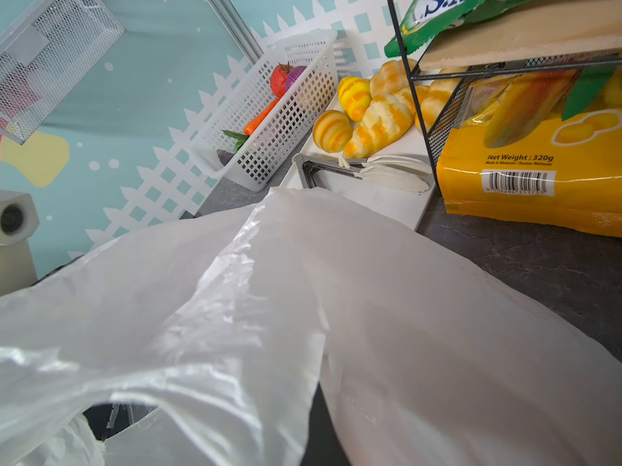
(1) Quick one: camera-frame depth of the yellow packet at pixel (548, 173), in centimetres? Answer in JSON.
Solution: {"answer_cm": 20.3}
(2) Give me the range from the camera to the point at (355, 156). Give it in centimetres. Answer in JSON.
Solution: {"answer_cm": 41.2}
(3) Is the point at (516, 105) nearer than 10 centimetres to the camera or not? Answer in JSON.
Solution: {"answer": false}
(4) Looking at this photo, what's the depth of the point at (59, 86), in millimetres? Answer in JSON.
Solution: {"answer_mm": 399}
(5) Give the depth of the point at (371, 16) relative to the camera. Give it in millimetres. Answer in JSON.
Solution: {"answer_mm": 448}
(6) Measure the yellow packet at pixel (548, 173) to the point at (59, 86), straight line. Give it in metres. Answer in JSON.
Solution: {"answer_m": 0.651}
